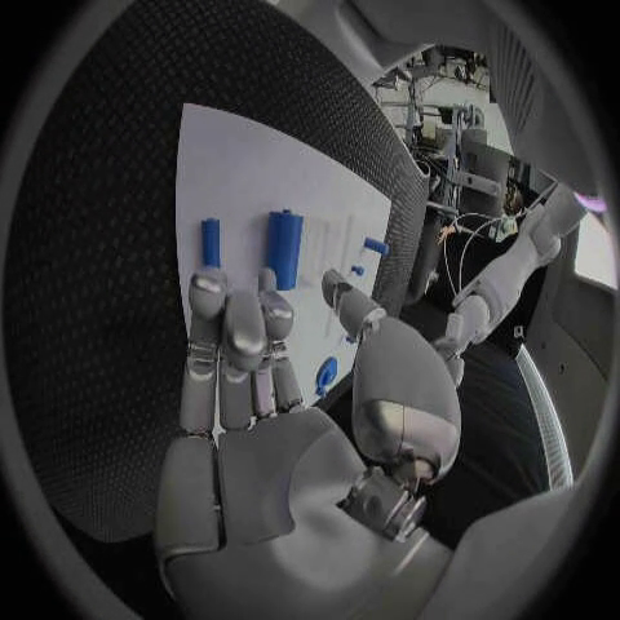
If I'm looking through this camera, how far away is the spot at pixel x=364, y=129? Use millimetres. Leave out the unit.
209
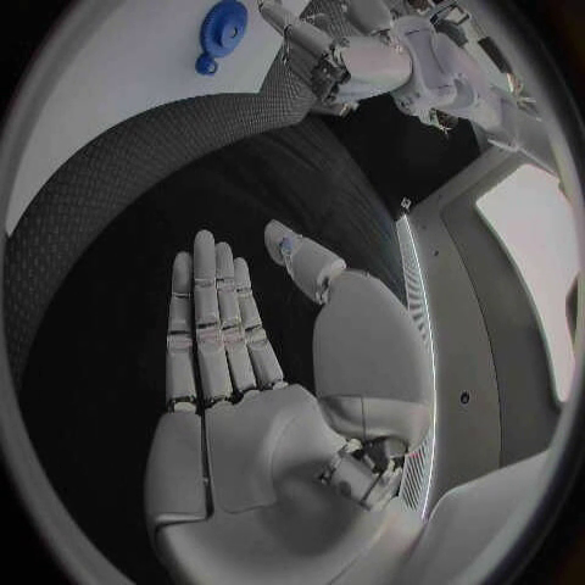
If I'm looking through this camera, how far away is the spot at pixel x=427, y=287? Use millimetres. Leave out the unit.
1525
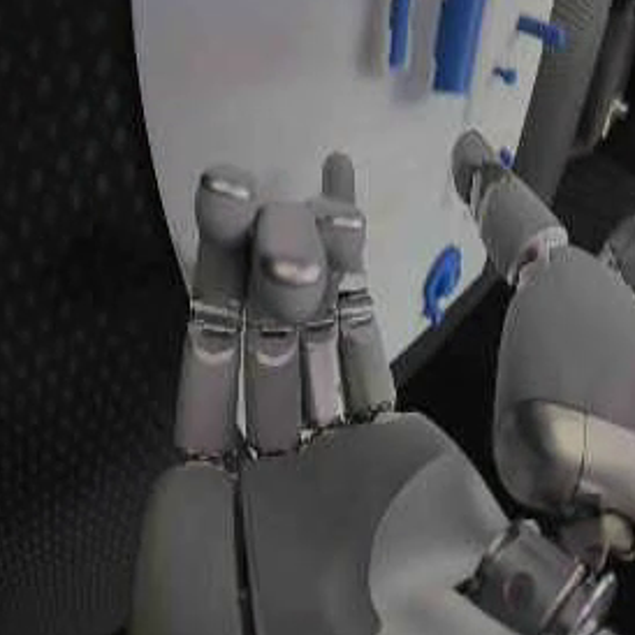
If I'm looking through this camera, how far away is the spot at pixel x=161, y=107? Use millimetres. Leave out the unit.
102
